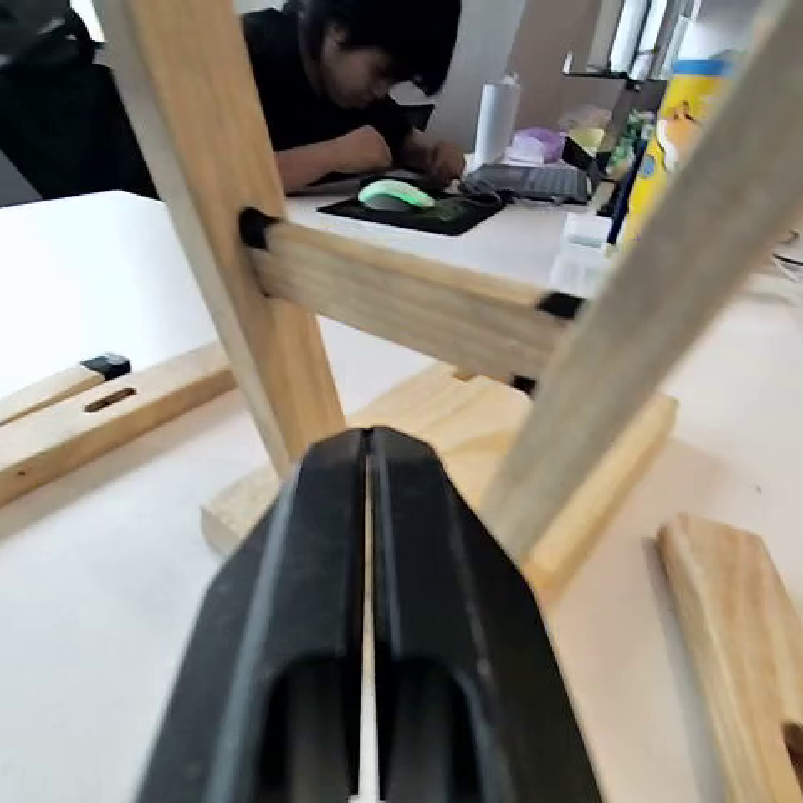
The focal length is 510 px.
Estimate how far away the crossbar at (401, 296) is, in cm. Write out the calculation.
True span ≈ 2.1 cm
Endpoints: (390, 339), (413, 255)
Span in the image = sqrt((413 - 390)^2 + (339 - 255)^2) = 87 px
Depth = focal length * true span / span in the image = 510 * 2.1 / 87 = 12.3 cm
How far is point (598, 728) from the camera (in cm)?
16.6
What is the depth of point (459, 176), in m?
1.001
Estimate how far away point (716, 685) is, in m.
0.164
